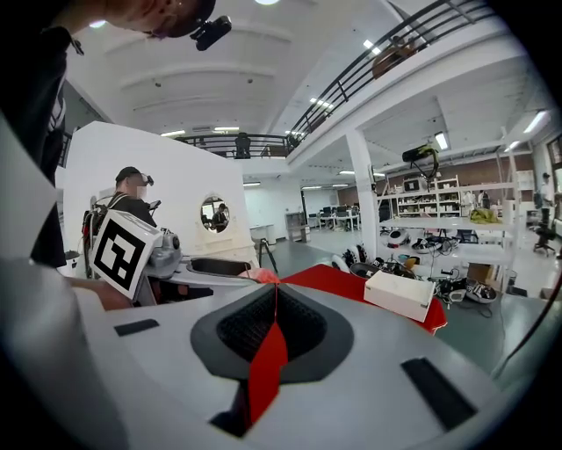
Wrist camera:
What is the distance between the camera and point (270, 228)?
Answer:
4.83 m
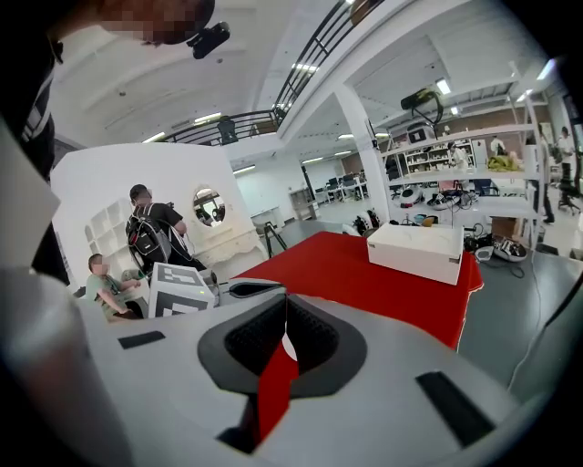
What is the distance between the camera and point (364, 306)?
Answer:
0.26 m
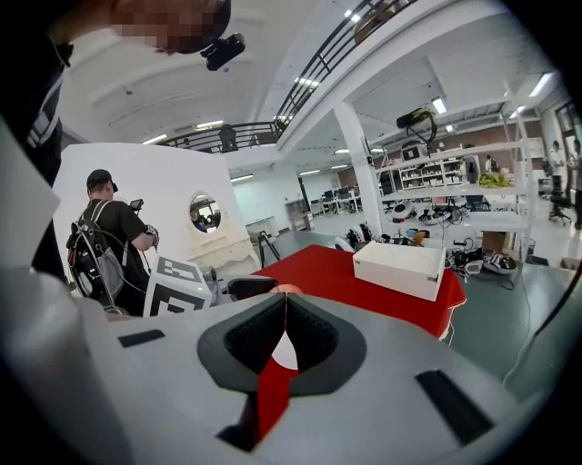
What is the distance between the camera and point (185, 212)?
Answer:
1.70 m
